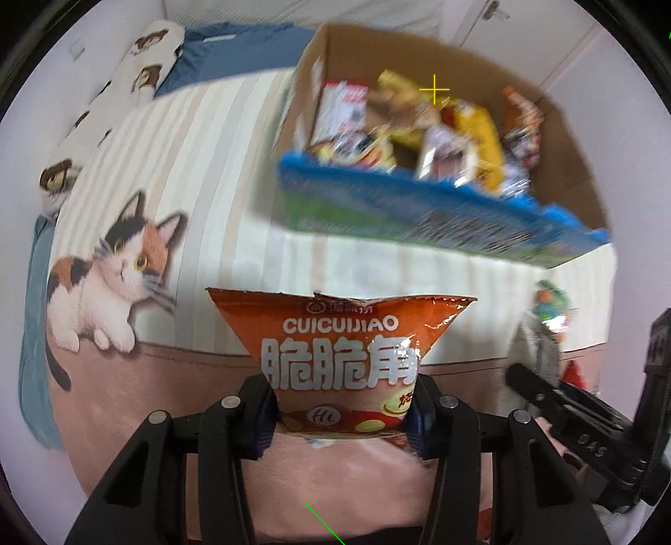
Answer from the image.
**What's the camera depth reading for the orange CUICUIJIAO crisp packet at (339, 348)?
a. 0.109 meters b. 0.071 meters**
b

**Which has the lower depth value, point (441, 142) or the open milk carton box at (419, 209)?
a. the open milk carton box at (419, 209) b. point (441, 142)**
a

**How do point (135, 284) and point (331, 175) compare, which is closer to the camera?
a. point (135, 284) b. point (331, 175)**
b

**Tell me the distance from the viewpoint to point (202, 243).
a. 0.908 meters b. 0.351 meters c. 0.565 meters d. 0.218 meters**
d

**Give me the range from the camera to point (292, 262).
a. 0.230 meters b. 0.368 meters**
a

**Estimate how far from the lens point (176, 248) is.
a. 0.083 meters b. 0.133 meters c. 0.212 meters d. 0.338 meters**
c

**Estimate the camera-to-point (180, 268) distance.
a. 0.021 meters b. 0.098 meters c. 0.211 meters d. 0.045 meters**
c

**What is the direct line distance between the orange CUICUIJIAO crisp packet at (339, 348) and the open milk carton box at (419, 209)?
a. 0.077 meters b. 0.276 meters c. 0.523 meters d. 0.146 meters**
d

